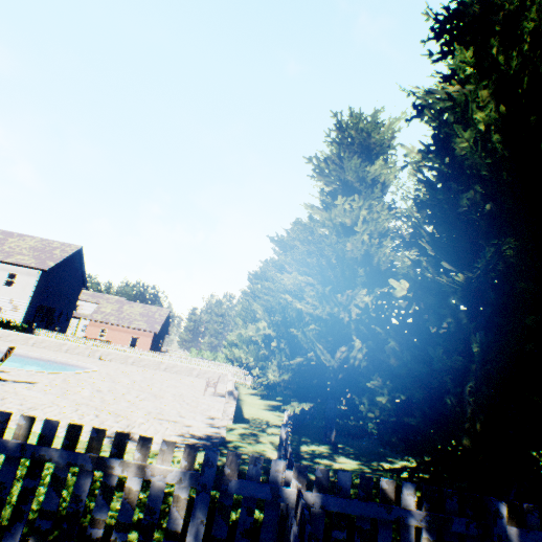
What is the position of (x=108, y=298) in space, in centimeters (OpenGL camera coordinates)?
(-2847, -467, -5889)

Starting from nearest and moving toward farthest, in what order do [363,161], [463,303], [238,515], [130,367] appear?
1. [238,515]
2. [463,303]
3. [363,161]
4. [130,367]

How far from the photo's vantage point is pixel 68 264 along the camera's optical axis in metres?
39.8

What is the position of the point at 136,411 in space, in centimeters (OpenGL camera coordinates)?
(-418, -435, -1070)

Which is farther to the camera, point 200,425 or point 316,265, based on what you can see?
point 316,265

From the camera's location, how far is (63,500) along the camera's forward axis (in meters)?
4.67

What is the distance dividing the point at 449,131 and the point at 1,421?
806 cm

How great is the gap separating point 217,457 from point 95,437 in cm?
108

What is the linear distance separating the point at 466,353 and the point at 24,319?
40.2 metres

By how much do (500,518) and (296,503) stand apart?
6.18 ft

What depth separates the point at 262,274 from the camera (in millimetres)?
35612

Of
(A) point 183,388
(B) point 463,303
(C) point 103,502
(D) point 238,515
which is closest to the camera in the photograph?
(C) point 103,502

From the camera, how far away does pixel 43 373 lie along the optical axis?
47.9 ft

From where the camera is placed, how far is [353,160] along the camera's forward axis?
13.1 meters

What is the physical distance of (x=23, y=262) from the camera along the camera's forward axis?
3513cm

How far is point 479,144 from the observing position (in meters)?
5.42

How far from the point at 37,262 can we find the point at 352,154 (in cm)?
3600

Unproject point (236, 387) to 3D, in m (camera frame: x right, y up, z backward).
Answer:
(-2.56, -8.78, -26.05)

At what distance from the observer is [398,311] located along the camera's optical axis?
6395mm

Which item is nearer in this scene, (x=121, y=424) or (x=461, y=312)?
(x=461, y=312)

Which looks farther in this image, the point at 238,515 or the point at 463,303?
the point at 463,303

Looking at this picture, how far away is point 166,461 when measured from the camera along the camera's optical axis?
9.99 feet

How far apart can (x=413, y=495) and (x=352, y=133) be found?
1295 centimetres
